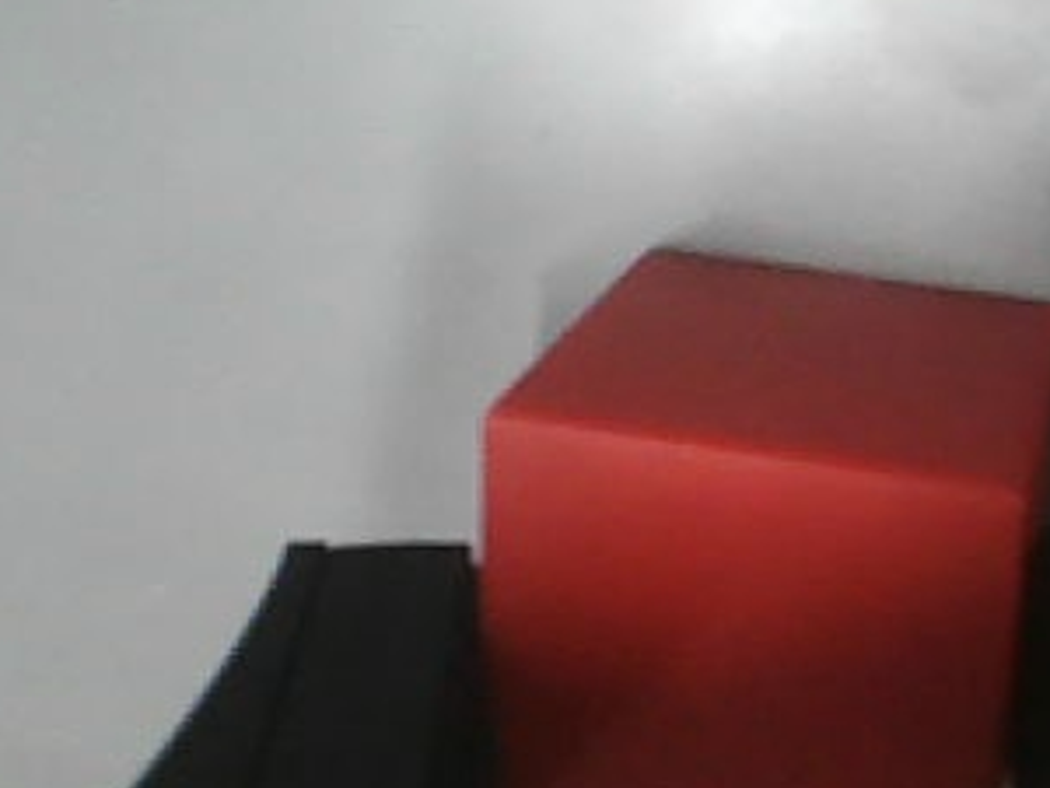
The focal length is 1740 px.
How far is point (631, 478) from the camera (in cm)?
10.7
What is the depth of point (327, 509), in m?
0.154
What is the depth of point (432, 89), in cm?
14.0
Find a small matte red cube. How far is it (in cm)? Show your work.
Pixel: (764, 478)
Opposite edges: (485, 568), (1012, 640)
Span in the image = sqrt((1012 - 485)^2 + (640 - 568)^2) = 532 px
Physical span: about 3.3 cm
Depth = focal length * physical span / span in the image = 1740 * 3.3 / 532 = 10.8 cm
